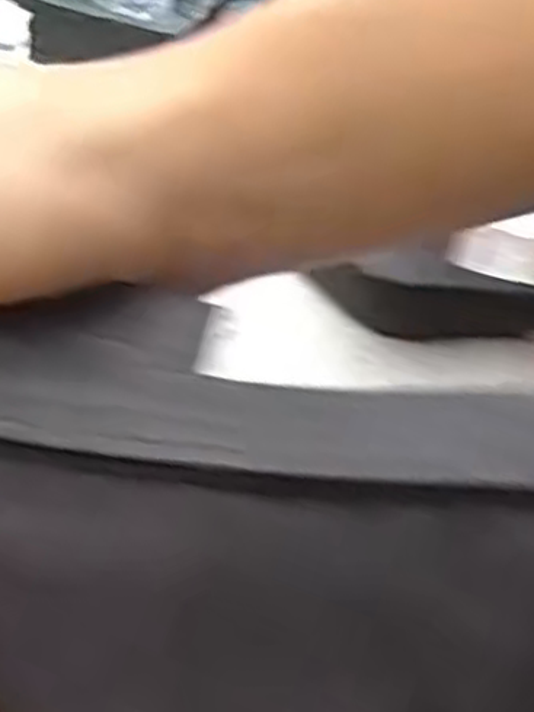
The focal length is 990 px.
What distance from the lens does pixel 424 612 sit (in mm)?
183

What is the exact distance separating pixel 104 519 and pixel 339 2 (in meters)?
0.12

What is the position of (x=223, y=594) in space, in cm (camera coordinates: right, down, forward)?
(-0.8, 4.3, 18.5)

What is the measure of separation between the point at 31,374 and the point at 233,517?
4.8 centimetres

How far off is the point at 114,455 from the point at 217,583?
3.1 centimetres

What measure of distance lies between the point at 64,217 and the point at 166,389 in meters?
0.04

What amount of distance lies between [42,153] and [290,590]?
3.67 inches

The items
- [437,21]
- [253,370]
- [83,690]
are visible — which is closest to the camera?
[83,690]

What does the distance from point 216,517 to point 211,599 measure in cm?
1.5

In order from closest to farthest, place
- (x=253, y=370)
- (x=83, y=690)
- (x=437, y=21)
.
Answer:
(x=83, y=690), (x=437, y=21), (x=253, y=370)

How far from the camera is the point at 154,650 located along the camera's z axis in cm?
18.2

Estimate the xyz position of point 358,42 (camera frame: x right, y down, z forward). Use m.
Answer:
(0.019, -0.065, 0.203)

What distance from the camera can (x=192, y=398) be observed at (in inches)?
7.75

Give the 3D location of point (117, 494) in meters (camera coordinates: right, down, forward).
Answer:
(-0.028, 0.026, 0.189)

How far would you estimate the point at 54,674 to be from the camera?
0.18 meters

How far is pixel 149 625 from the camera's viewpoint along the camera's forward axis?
7.20 inches

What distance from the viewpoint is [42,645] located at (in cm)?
18.1

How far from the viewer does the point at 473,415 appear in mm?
192

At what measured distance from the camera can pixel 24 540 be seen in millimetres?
186

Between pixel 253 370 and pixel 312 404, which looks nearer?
pixel 312 404

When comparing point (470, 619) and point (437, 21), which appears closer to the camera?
point (470, 619)

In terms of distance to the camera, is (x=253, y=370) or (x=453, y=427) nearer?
(x=453, y=427)

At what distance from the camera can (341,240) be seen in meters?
0.23
